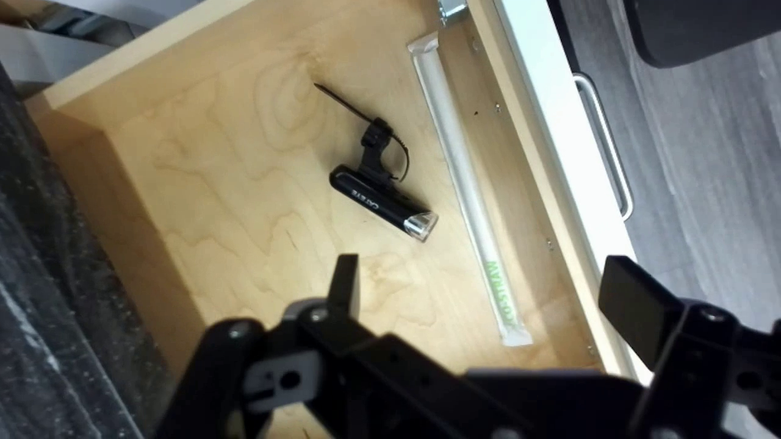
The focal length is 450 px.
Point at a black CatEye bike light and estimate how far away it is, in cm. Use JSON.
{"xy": [377, 200], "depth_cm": 31.9}
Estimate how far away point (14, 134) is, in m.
0.240
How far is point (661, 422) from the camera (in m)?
0.072
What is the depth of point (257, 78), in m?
0.349
